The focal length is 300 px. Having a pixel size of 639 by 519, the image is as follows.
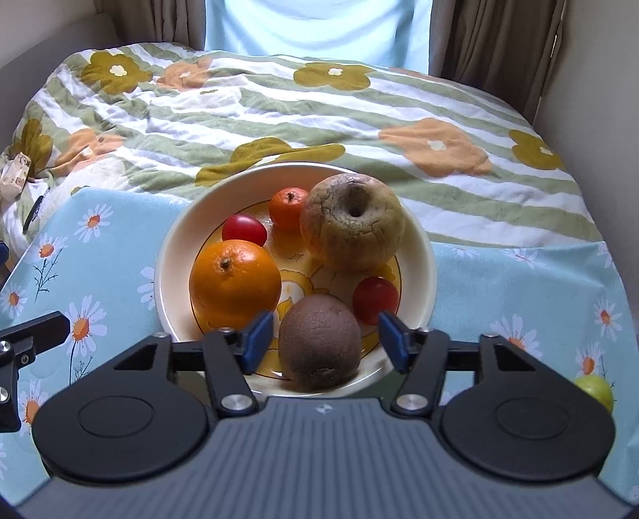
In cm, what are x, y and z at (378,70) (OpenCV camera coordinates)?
(19.7, -63.1, 92.1)

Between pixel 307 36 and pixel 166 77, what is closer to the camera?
pixel 166 77

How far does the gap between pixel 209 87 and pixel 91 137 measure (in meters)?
0.432

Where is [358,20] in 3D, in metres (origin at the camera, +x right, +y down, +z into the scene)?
(0.163, -1.043, 1.077)

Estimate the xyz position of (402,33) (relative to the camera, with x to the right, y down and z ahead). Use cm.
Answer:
(37.3, -99.7, 109.7)

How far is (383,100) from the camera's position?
0.798 meters

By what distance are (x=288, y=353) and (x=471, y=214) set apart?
50.3 cm

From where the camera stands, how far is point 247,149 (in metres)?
0.643

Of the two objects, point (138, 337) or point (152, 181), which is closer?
point (138, 337)

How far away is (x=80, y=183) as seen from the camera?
0.536 m

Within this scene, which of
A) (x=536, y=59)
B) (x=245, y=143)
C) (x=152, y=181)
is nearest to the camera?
(x=152, y=181)

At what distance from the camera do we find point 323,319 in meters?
0.161

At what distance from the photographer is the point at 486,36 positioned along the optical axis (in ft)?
2.889

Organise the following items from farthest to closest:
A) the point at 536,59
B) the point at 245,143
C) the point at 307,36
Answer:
the point at 307,36 → the point at 536,59 → the point at 245,143

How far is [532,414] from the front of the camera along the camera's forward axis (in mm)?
44

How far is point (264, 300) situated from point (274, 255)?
66 mm

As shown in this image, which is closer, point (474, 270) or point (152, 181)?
point (474, 270)

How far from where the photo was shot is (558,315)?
210 millimetres

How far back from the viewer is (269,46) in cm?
122.1

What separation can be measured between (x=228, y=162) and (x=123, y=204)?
0.385 meters

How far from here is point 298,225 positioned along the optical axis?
0.232 metres

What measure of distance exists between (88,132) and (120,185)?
0.384 m

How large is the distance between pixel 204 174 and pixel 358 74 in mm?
632
